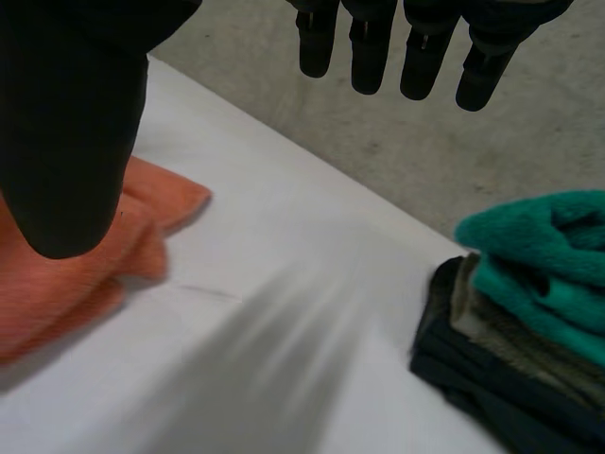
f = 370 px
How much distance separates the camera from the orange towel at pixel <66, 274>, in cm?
approximately 22.0cm

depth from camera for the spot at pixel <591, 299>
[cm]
approximately 24.3cm

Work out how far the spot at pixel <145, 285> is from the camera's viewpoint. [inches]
approximately 10.3in

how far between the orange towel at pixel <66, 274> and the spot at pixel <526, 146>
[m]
approximately 0.666m

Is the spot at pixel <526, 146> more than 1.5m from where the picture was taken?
no

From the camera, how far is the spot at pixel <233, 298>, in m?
approximately 0.293m

